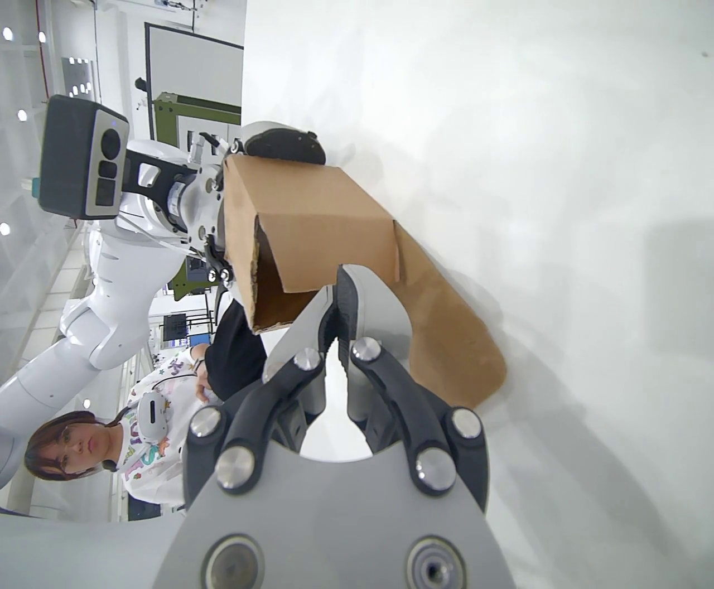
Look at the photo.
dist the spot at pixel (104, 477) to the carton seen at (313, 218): 597 cm
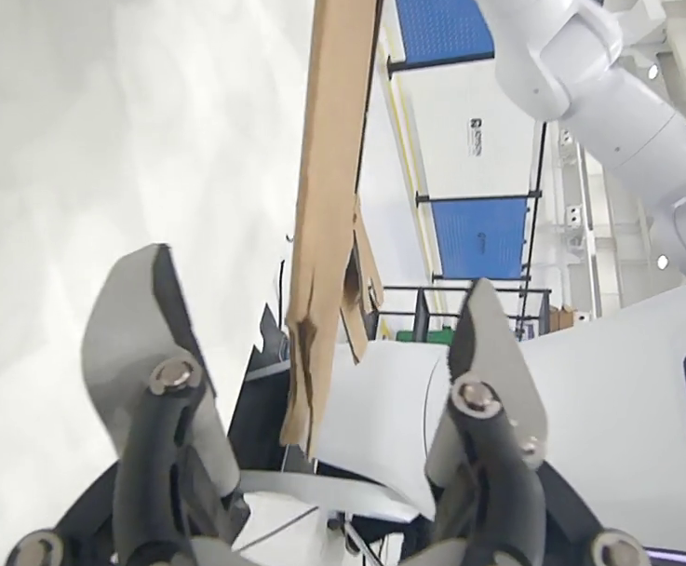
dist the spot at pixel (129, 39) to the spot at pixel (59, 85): 7 cm
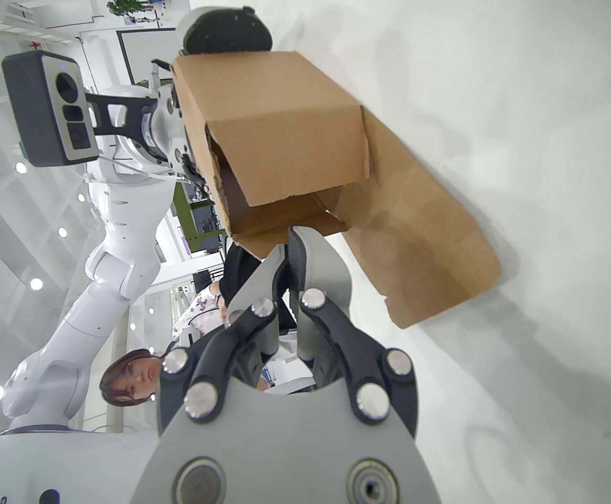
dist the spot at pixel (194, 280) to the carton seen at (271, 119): 541 cm
